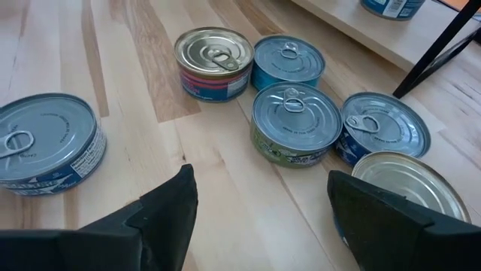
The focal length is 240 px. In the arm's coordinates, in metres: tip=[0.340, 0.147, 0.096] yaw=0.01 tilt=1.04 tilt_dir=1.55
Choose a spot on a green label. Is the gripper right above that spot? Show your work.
Green label: at (282, 154)
Spot straight below the gripper: (250, 242)
Gap right in the picture: about 0.028 m
Gap up in the picture: about 0.069 m
Picture right, in the arm's axes = (cos(yaw), sin(yaw)) = (cos(0.01), sin(0.01)) = (1.000, 0.010)
Picture up, in the arm's axes = (-sin(yaw), cos(yaw)) = (-0.010, 1.000)
Move = gap right * picture right + gap up * picture up = 0.028 * (1.000, 0.010) + 0.069 * (-0.010, 1.000) = (0.027, 0.069) m
Goal = tip + move = (0.340, 0.147) + (0.027, 0.069) = (0.367, 0.216) m
Length of the move = sqrt(0.027^2 + 0.069^2) = 0.074 m
Lined up (within 0.02 m)? 0.074 >= 0.02, so no
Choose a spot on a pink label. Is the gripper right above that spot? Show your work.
Pink label: at (213, 86)
Spot straight below the gripper: (250, 242)
Gap right in the picture: about -0.039 m
Gap up in the picture: about 0.142 m
Picture right, in the arm's axes = (cos(yaw), sin(yaw)) = (cos(0.01), sin(0.01)) = (1.000, 0.010)
Picture up, in the arm's axes = (-sin(yaw), cos(yaw)) = (-0.010, 1.000)
Move = gap right * picture right + gap up * picture up = -0.039 * (1.000, 0.010) + 0.142 * (-0.010, 1.000) = (-0.040, 0.142) m
Goal = tip + move = (0.340, 0.147) + (-0.040, 0.142) = (0.300, 0.289) m
Length of the move = sqrt((-0.040)^2 + 0.142^2) = 0.148 m
Lined up (within 0.02 m)? 0.148 >= 0.02, so no
